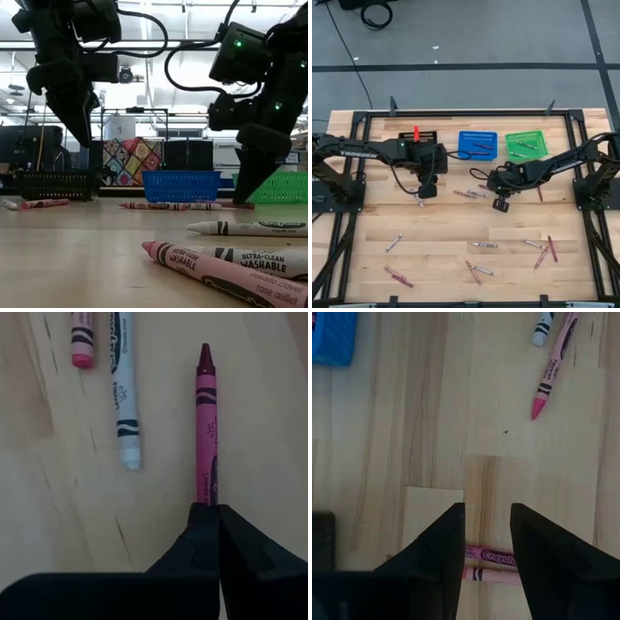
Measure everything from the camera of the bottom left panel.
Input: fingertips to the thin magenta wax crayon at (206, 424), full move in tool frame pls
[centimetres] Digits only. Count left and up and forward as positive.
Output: (+0.5, +3.3, +1.2)
